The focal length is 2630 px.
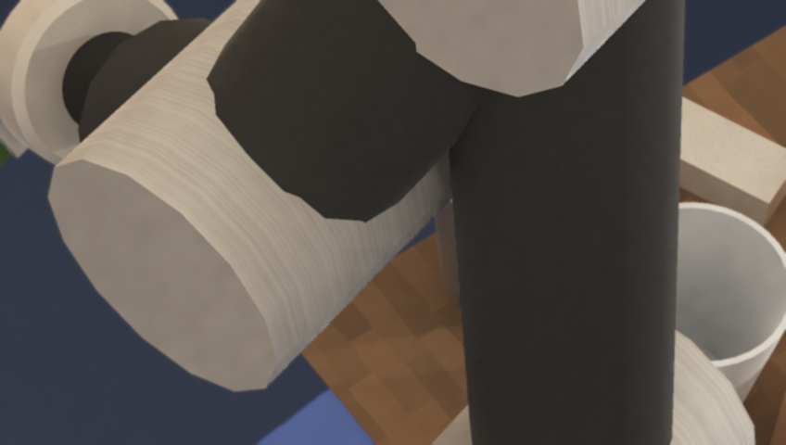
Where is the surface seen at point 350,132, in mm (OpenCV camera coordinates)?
(-14, -29, 855)

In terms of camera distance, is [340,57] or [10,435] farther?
[10,435]

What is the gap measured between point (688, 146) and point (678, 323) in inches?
3.93

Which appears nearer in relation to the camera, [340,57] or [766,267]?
[340,57]

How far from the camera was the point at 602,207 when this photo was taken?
0.88m

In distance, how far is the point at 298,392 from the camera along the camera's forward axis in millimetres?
2028

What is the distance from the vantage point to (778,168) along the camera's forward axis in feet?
4.24

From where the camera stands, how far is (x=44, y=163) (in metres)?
2.14

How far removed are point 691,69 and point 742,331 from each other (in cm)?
101.4

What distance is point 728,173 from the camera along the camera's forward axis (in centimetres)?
128.9

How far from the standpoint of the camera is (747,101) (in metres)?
1.34

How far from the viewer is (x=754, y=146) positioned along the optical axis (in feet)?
4.26

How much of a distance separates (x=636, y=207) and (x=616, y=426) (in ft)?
0.41

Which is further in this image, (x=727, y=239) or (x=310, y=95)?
(x=727, y=239)

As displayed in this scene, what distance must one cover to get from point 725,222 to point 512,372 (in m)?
0.26

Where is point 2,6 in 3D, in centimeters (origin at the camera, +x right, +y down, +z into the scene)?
(-33.2, -18.3, 223.4)

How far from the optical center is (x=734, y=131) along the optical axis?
1.30 m

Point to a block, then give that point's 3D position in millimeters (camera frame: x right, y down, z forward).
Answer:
(730, 164), at (166, -28, 1292)
